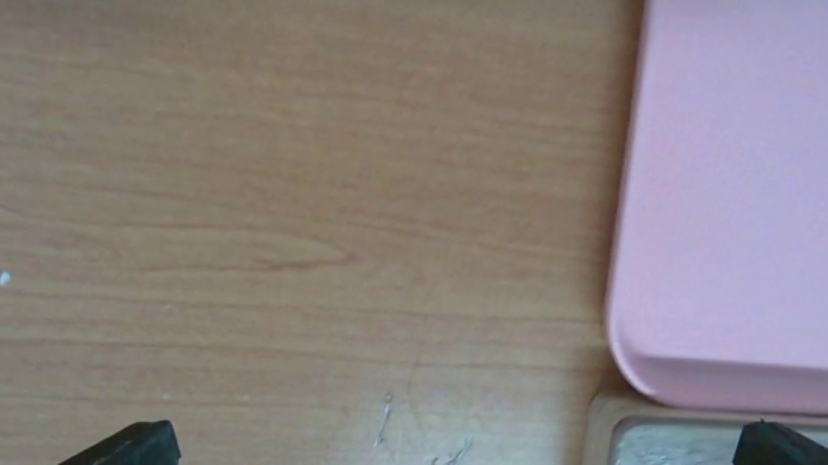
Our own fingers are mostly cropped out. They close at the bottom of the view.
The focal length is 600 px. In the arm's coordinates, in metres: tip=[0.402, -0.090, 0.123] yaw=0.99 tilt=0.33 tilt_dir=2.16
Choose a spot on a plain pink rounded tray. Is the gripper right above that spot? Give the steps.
Plain pink rounded tray: at (782, 271)
Going straight down, the gripper lands at: (413, 302)
Offset right in the image ~ 0.134 m
Offset up in the image ~ 0.008 m
Image right, in the arm's axes = (cos(yaw), sin(yaw)) = (cos(0.99), sin(0.99)) = (0.549, 0.836)
Image up, in the arm's axes = (-sin(yaw), cos(yaw)) = (-0.836, 0.549)
Move = offset right * image right + offset up * image up = 0.134 * (0.549, 0.836) + 0.008 * (-0.836, 0.549) = (0.067, 0.116) m
Target = tip + move = (0.402, -0.090) + (0.067, 0.116) = (0.469, 0.026) m
Distance to move = sqrt(0.067**2 + 0.116**2) = 0.134 m
Lined up (within 0.02 m)? 0.134 >= 0.02, so no
